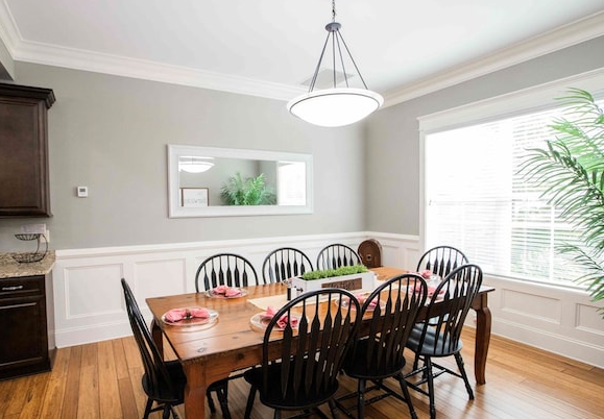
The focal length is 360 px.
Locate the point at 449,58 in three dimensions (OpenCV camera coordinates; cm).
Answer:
(151, -155, 363)

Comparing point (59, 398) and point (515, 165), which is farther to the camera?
point (515, 165)

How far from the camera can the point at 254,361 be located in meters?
1.76

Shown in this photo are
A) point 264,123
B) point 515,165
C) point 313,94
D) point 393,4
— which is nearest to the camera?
point 313,94

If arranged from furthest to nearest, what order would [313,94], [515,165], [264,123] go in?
[264,123], [515,165], [313,94]

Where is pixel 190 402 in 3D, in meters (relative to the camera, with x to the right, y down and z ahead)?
(-0.50, 0.86, 1.60)

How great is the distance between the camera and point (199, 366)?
1610 millimetres

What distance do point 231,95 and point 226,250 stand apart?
1.83 metres

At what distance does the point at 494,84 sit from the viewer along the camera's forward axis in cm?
358

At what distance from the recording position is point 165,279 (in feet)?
12.7

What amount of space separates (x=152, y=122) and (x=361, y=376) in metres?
3.19

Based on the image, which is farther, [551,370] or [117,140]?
[117,140]

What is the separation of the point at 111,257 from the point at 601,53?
4.75 meters

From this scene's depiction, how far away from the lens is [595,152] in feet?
8.05

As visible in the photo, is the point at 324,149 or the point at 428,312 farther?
the point at 324,149

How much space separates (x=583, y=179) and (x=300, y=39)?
2449 mm

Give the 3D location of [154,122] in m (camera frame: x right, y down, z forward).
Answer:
(-1.56, -0.92, 3.77)

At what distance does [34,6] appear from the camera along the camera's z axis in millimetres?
2606

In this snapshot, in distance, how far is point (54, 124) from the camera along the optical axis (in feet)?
11.0

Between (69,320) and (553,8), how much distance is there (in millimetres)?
4976

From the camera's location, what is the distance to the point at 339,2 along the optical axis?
2581 mm

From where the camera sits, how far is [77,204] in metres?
3.47

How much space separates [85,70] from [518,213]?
4425 millimetres
